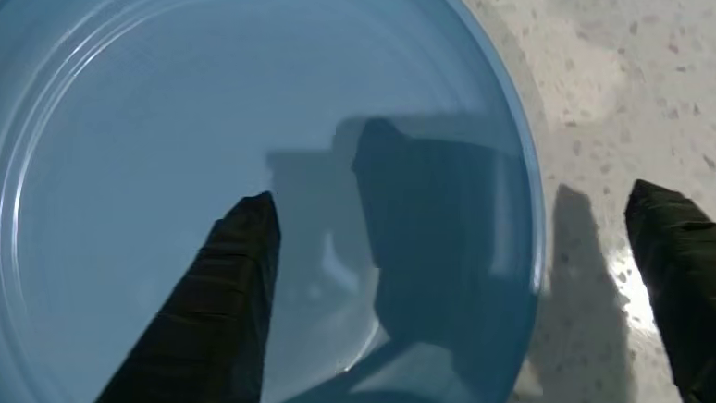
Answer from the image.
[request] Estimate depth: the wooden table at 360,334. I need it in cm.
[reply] Wooden table not visible.
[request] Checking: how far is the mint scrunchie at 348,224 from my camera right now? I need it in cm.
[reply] No mint scrunchie in view.
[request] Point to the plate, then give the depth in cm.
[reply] 107,129, 21.2 cm
